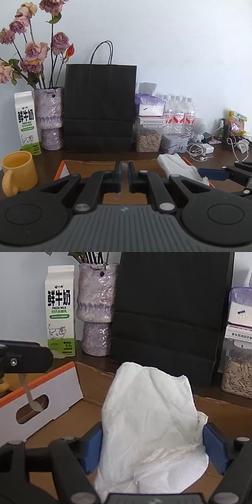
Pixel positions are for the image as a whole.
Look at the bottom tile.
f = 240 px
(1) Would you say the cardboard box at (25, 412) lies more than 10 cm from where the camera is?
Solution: Yes.
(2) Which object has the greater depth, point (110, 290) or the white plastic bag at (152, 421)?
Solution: Point (110, 290), I'd say.
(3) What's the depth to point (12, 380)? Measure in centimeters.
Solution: Point (12, 380) sits about 43.3 cm away.
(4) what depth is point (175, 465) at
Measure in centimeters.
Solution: About 12.0 cm.
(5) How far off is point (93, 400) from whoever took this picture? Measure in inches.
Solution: It's about 16.5 in away.
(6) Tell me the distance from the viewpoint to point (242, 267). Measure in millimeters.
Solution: 466 mm, roughly.
